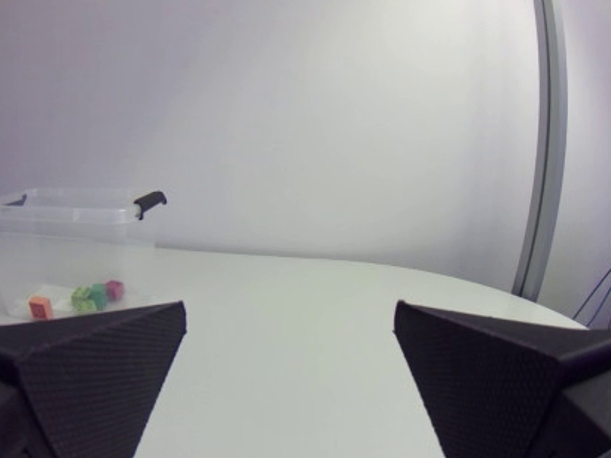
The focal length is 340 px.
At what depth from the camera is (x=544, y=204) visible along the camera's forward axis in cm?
58.6

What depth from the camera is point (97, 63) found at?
675 mm

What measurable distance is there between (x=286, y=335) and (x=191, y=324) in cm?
13.9

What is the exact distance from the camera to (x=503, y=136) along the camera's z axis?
782mm

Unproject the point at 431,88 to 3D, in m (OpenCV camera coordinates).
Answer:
(0.315, -0.346, 0.745)

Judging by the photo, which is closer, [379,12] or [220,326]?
[220,326]

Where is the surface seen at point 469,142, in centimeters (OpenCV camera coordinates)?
(42.4, -22.2, 78.2)

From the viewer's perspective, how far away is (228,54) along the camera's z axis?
70.2cm

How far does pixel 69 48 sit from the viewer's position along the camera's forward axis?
653 mm

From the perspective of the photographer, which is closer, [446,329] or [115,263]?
[446,329]

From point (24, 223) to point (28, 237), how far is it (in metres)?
0.020

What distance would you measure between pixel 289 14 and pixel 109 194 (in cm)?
57.0

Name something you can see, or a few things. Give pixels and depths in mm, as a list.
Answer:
- container (70,241): 343 mm

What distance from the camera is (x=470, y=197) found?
2.680 ft

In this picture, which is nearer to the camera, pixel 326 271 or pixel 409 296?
pixel 409 296

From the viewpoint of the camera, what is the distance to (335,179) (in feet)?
2.583

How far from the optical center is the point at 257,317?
1.642ft

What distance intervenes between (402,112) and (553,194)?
403 millimetres
